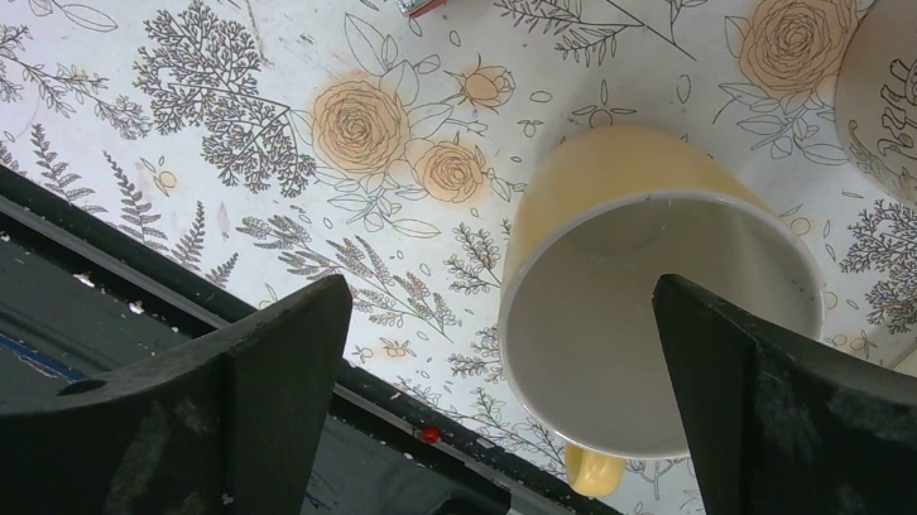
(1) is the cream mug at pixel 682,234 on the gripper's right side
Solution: yes
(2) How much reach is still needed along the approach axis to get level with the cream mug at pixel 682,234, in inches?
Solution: ~2in
